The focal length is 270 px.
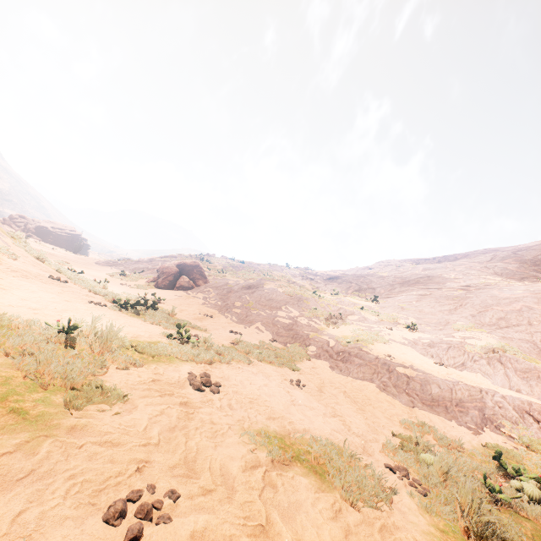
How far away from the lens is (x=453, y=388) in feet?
28.0

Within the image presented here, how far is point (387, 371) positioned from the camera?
31.2 ft

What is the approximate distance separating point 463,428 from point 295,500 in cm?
706

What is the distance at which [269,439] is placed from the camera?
11.1ft

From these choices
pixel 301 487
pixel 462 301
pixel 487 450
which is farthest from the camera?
pixel 462 301

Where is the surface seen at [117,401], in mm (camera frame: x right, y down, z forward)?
(-1624, 1382, 2863)

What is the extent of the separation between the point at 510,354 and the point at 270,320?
10.3m

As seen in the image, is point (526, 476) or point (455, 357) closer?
point (526, 476)

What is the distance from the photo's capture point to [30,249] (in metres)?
10.9

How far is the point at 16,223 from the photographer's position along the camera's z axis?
52906 mm

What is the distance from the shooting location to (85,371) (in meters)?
3.37

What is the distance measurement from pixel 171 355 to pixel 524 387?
1189 centimetres

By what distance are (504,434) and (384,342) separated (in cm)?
536

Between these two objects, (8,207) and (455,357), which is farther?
(8,207)

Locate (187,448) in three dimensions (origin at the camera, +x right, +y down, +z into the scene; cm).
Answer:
(-81, 173, 263)

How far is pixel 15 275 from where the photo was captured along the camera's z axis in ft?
23.6

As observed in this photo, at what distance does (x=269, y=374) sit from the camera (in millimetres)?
7340

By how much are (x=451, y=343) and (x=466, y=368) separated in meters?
1.38

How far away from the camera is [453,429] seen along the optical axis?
279 inches

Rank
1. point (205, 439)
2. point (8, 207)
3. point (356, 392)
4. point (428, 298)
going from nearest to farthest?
point (205, 439) → point (356, 392) → point (428, 298) → point (8, 207)

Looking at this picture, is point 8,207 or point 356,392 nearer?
point 356,392

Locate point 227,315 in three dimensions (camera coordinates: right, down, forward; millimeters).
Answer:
(-2403, 2546, 15227)

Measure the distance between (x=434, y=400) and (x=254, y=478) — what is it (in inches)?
315
